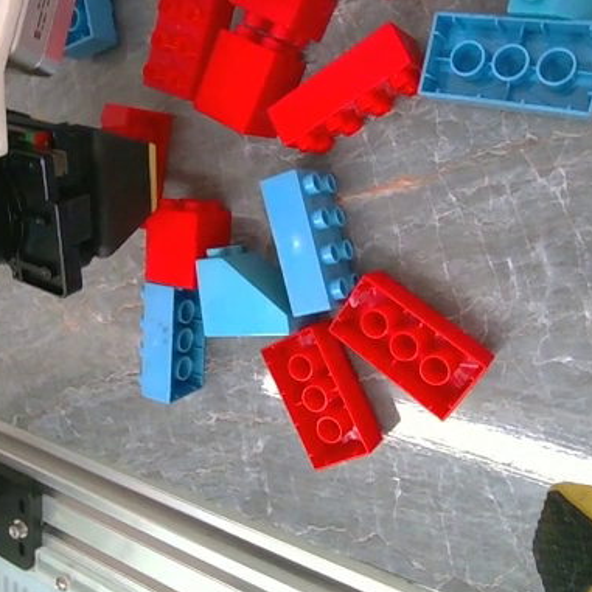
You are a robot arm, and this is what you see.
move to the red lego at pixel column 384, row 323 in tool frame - right by 56 mm, down by 63 mm, forward by 167 mm
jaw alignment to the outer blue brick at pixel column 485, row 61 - right by 86 mm, up by 47 mm
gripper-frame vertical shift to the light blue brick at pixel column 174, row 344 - down by 97 mm
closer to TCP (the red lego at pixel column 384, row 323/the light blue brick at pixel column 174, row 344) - the red lego
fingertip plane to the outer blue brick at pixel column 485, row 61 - 175 mm
